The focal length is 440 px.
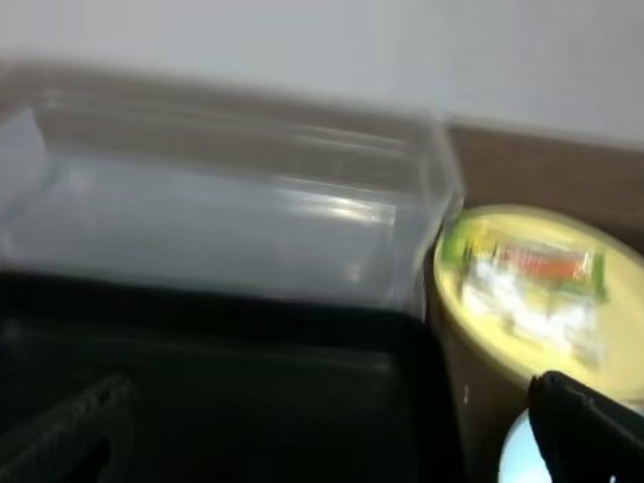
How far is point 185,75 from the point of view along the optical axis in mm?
563

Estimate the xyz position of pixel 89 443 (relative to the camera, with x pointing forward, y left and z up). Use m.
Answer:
(0.081, 0.043, -0.037)

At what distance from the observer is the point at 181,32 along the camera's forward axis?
20.85 inches

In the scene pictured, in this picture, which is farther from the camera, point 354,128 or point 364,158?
point 354,128

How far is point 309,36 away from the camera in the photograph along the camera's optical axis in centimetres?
52.3

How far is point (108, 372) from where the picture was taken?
247mm

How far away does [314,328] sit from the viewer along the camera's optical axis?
26.2cm

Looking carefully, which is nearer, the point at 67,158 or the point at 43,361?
the point at 43,361

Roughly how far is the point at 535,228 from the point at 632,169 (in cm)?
27.4

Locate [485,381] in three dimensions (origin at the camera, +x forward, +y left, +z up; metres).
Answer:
(0.270, -0.102, -0.088)

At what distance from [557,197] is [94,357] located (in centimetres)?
44.9

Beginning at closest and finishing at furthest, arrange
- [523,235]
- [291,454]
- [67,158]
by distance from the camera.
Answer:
1. [291,454]
2. [67,158]
3. [523,235]

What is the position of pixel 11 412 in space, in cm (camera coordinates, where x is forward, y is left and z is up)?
(22.5, 15.9, -8.8)

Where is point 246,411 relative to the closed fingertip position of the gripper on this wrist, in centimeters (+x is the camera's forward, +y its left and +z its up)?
(14.3, 4.3, -5.9)

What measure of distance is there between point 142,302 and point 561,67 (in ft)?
1.774

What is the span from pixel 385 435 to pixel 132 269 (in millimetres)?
198

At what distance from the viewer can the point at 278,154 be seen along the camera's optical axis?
1.398ft

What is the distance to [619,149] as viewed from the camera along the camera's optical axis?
1.891 feet

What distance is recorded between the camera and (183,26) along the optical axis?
1.723 feet

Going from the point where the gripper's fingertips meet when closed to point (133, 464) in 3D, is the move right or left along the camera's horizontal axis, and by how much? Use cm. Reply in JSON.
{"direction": "left", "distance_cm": 9.2}

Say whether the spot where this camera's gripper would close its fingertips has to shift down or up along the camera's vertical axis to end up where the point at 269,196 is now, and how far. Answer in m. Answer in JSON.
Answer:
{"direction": "up", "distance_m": 0.064}

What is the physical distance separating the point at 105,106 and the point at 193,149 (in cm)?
7.5

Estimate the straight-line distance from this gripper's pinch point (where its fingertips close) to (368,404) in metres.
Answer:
0.167

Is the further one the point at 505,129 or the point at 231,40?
the point at 505,129

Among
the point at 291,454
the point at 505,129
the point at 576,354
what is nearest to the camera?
the point at 291,454

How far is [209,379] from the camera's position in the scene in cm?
25.0

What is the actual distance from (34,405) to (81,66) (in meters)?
0.484
